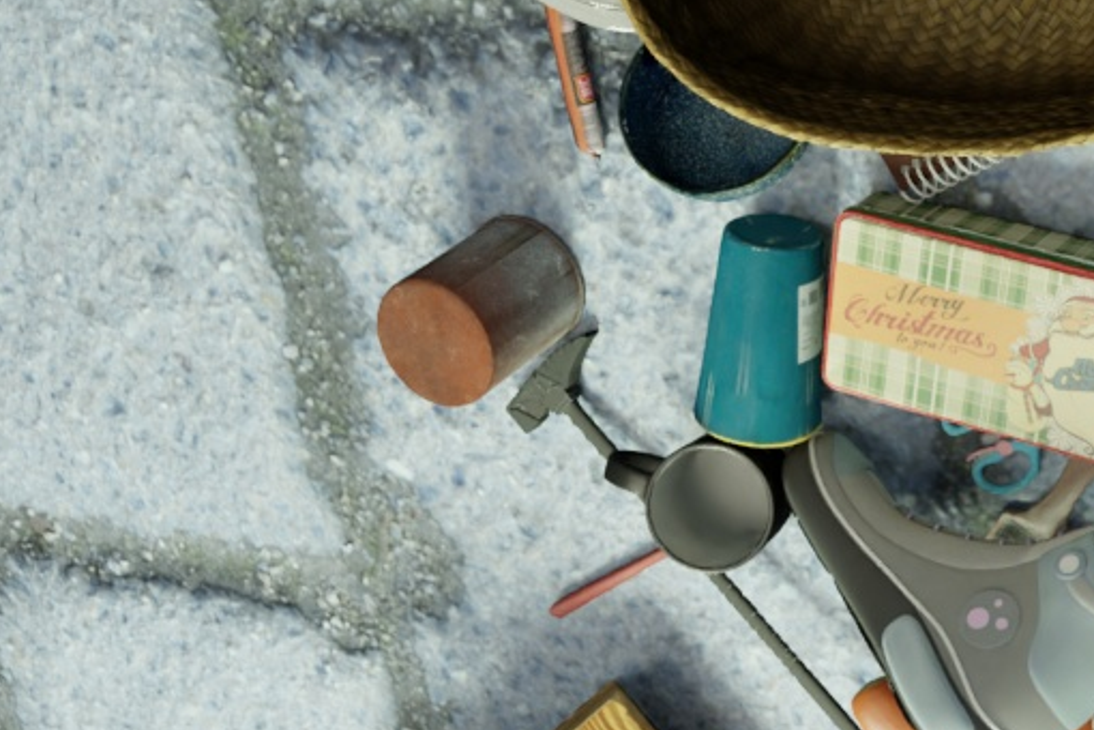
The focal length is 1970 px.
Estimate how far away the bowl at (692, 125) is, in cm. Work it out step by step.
Opposite edges: (624, 74), (786, 173)
Actual span ≈ 10.7 cm
Span in the image = sqrt((786 - 624)^2 + (173 - 74)^2) = 190 px
Distance = focal length * actual span / span in the image = 1970 * 10.7 / 190 = 110.9 cm
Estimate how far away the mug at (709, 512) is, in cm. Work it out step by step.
Opposite edges: (607, 477), (781, 477)
Actual span ≈ 10.6 cm
Span in the image = 781 - 607 = 174 px
Distance = focal length * actual span / span in the image = 1970 * 10.6 / 174 = 120.0 cm
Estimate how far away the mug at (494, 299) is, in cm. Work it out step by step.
Opposite edges: (393, 371), (571, 249)
Actual span ≈ 13.6 cm
Span in the image = sqrt((571 - 393)^2 + (371 - 249)^2) = 216 px
Distance = focal length * actual span / span in the image = 1970 * 13.6 / 216 = 124.0 cm
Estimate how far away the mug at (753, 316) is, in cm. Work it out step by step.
Opposite edges: (767, 213), (756, 447)
Actual span ≈ 13.7 cm
Span in the image = sqrt((767 - 756)^2 + (447 - 213)^2) = 234 px
Distance = focal length * actual span / span in the image = 1970 * 13.7 / 234 = 115.3 cm
